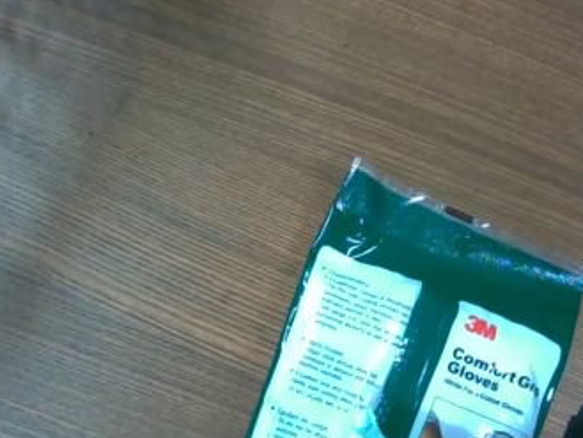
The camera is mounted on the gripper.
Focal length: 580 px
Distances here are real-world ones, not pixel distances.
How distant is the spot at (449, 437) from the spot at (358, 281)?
3.2 inches
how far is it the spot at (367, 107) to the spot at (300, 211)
2.7 inches
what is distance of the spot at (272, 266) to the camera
11.1 inches
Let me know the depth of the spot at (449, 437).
10.4 inches
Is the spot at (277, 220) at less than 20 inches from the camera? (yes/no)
yes
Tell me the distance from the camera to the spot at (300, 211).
11.4 inches
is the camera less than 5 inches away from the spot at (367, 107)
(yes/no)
no
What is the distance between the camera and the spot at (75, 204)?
10.9 inches
